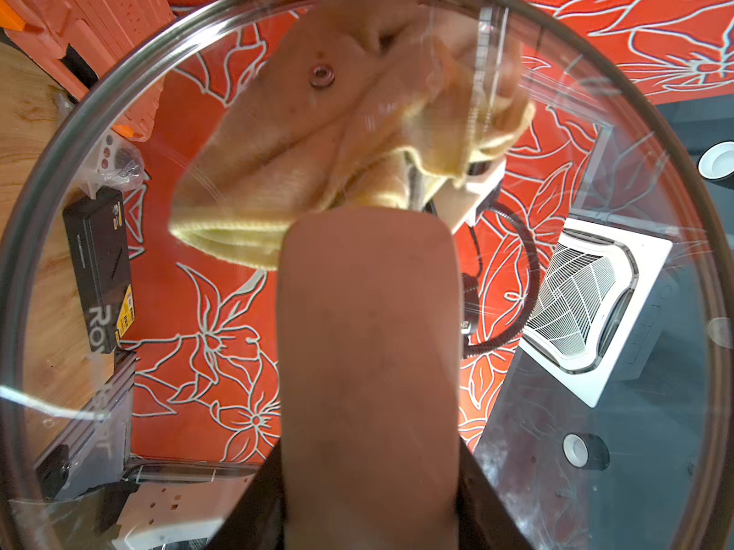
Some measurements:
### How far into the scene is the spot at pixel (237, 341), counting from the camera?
Approximately 719 millimeters

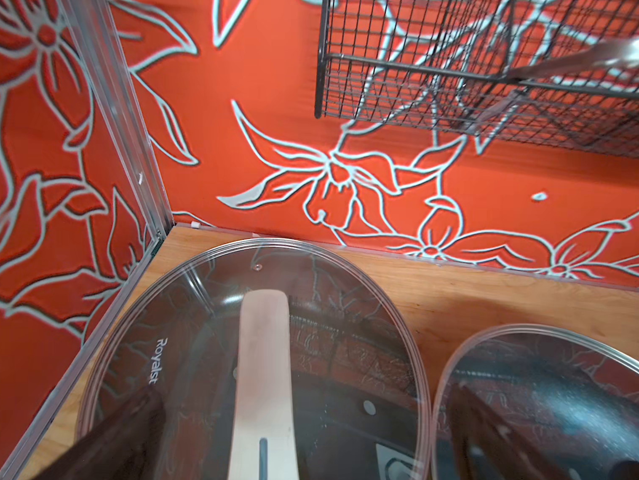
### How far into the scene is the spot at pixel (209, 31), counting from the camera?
Approximately 329 millimeters

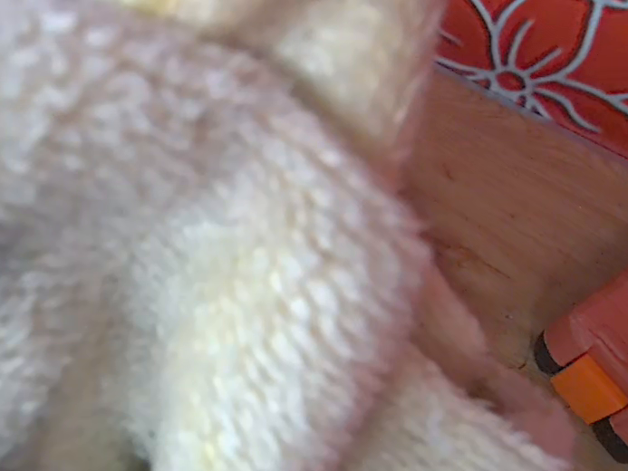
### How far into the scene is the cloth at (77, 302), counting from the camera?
Approximately 58 millimeters

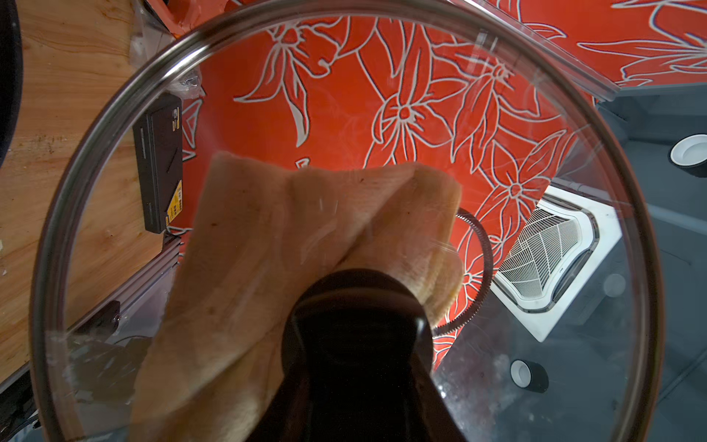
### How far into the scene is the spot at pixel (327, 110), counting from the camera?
Approximately 596 millimeters

